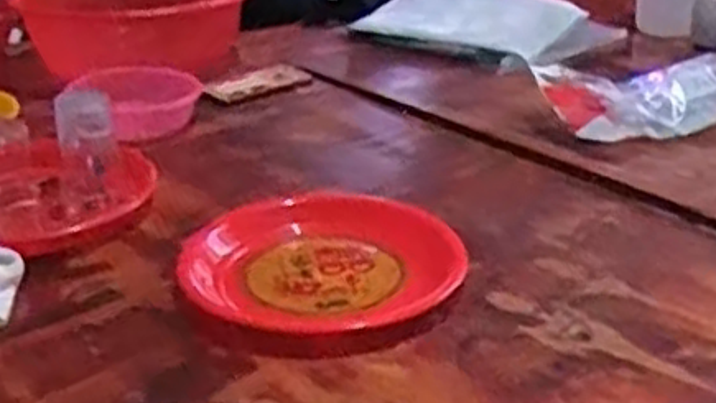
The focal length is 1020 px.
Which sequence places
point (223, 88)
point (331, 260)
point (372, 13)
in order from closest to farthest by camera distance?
point (331, 260) → point (223, 88) → point (372, 13)

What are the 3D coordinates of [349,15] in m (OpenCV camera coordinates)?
(-0.014, -0.323, 1.758)

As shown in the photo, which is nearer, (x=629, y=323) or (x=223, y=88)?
(x=629, y=323)

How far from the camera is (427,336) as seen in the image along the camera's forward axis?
861mm

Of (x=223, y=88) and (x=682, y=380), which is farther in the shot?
(x=223, y=88)

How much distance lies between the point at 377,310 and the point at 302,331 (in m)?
0.067

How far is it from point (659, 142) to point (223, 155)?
0.543 metres

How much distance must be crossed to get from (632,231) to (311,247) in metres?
0.322

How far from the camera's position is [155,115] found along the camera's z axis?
50.88 inches

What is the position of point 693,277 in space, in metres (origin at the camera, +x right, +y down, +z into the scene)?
(0.309, 0.070, 0.934)

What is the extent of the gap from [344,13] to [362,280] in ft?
2.915

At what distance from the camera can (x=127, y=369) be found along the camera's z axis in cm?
84.6

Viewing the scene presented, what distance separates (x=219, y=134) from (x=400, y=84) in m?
0.327

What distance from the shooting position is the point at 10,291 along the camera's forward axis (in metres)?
0.947

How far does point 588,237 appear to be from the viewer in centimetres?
100.6

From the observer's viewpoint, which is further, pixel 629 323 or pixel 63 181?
pixel 63 181

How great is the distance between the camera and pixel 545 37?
67.16 inches

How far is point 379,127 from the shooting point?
1.367 meters

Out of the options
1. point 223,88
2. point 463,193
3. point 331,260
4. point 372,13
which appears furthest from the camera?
point 372,13

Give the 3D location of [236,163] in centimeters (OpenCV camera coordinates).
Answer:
(-15.4, -4.8, 129.5)

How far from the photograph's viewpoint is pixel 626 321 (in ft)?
2.940

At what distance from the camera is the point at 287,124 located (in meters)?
1.359

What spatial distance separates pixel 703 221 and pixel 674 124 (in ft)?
0.723
